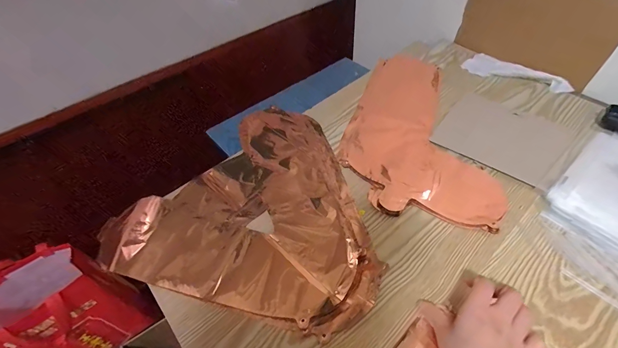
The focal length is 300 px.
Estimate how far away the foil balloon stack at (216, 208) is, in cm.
47.5
